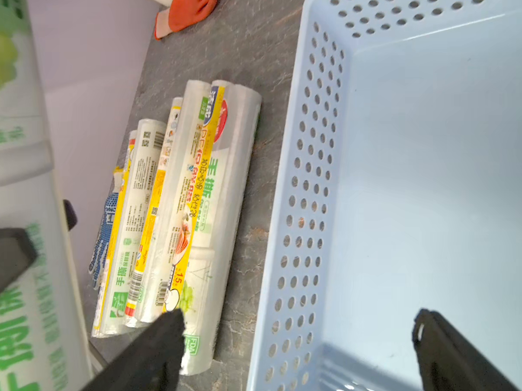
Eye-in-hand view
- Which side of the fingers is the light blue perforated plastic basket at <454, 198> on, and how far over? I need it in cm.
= right 12.0
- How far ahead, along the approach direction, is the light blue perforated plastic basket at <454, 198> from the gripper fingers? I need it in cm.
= 12.7
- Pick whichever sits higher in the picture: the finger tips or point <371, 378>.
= the finger tips
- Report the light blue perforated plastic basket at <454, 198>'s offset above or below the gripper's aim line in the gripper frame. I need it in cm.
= down 3.2
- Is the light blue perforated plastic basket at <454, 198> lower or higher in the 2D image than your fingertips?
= higher
